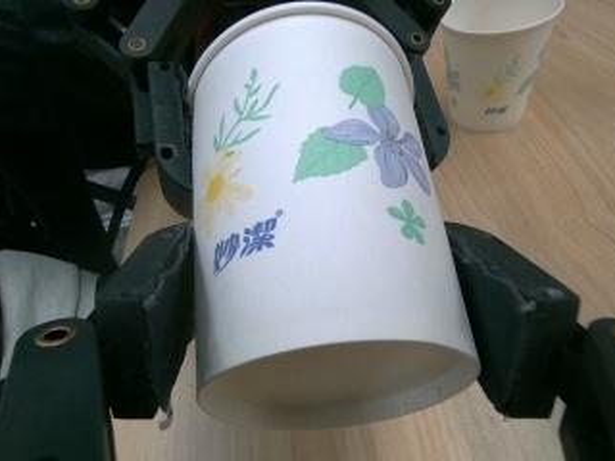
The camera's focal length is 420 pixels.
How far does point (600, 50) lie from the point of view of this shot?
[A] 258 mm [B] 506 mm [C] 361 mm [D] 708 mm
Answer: C
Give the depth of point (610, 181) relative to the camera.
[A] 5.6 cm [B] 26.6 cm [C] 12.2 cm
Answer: B
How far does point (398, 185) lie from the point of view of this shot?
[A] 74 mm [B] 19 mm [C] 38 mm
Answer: A
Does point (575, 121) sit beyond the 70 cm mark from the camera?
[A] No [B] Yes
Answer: A
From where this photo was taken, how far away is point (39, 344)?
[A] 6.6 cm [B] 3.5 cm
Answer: A
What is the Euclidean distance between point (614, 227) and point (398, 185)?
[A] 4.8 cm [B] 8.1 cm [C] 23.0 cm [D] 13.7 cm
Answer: C
